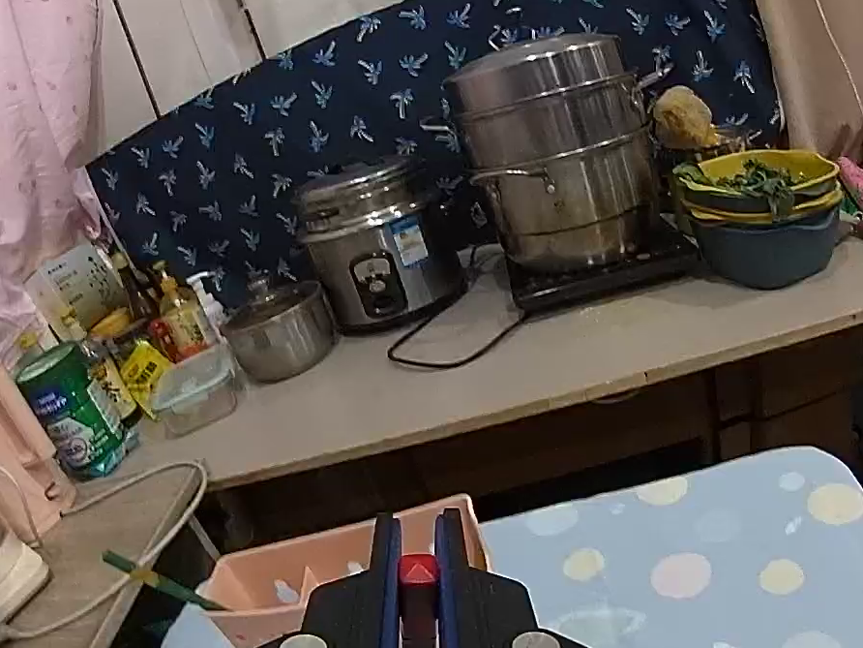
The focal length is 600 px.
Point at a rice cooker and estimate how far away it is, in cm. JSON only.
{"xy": [378, 248], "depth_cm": 90.9}
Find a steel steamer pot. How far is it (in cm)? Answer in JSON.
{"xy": [552, 161], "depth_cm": 73.0}
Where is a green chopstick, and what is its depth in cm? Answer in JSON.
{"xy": [156, 577], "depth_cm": 33.8}
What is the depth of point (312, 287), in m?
0.972
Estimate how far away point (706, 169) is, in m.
0.770
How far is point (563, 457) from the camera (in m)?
0.811
